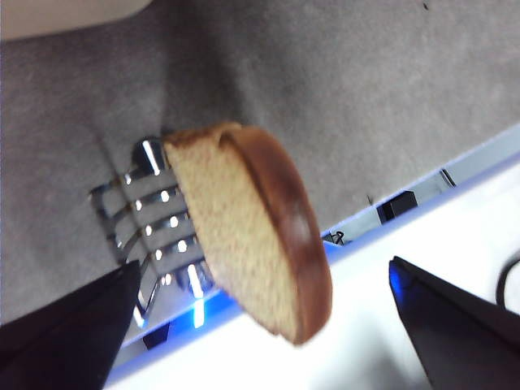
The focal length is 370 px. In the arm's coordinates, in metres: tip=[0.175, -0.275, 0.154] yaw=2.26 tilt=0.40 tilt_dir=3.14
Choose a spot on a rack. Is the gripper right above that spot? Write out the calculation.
Rack: at (138, 203)
Spot straight below the gripper: (243, 249)
Gap right in the picture ≈ -0.053 m
Gap up in the picture ≈ 0.016 m
Picture right, in the arm's axes = (cos(yaw), sin(yaw)) = (cos(2.26), sin(2.26)) = (-0.636, 0.772)
Picture up, in the arm's axes = (-sin(yaw), cos(yaw)) = (-0.772, -0.636)
Move = gap right × picture right + gap up × picture up = -0.053 × (-0.636, 0.772) + 0.016 × (-0.772, -0.636) = (0.021, -0.051) m
Target = tip + move = (0.175, -0.275) + (0.021, -0.051) = (0.196, -0.326) m
Distance to move = √(0.021² + (-0.051)²) = 0.055 m
Lined up (within 0.02 m)? 0.055 ≥ 0.02, so no
